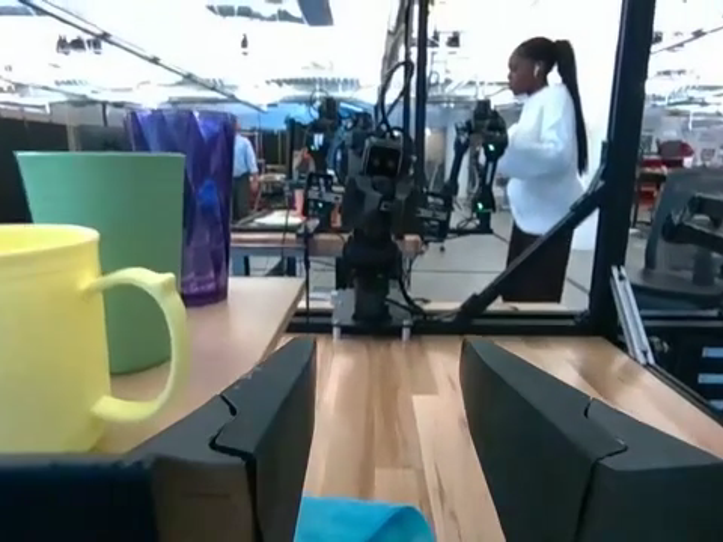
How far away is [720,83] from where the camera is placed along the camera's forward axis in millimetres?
4622

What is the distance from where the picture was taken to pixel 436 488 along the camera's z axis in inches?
16.00

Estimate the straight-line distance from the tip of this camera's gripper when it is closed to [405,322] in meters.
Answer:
0.654

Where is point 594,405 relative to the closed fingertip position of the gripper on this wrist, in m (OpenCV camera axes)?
(0.027, 0.000, -0.036)

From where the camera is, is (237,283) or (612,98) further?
(612,98)

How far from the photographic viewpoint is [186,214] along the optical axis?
0.387 metres

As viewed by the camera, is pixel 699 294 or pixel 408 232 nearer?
pixel 408 232

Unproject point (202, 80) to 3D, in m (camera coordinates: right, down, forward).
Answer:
(-1.672, -2.003, 5.091)

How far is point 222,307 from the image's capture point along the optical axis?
41.0 centimetres

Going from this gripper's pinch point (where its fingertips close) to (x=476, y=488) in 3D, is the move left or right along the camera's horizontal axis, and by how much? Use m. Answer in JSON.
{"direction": "right", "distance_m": 0.088}

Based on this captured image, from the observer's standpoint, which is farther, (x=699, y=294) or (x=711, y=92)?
(x=711, y=92)

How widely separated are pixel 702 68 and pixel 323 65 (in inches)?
143.66

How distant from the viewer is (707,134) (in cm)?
472.5

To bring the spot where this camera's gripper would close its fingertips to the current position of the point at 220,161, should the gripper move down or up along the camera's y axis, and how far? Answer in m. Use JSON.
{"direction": "up", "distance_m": 0.110}

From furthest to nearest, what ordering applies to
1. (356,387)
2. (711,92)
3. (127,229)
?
(711,92) → (356,387) → (127,229)

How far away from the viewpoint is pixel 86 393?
0.177 m

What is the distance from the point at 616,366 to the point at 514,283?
18.7 centimetres

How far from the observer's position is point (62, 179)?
234 millimetres

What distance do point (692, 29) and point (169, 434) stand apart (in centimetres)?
590.7

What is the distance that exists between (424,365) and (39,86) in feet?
18.707

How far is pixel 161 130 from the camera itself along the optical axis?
1.212ft

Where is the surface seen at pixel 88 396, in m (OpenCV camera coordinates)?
(-0.102, 0.047, 0.178)

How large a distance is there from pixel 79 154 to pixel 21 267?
0.102 metres

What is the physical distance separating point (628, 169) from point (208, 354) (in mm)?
659

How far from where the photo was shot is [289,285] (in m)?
0.493

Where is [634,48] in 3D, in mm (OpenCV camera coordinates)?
(375, -305, 671)

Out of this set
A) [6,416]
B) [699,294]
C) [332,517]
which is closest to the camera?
[6,416]
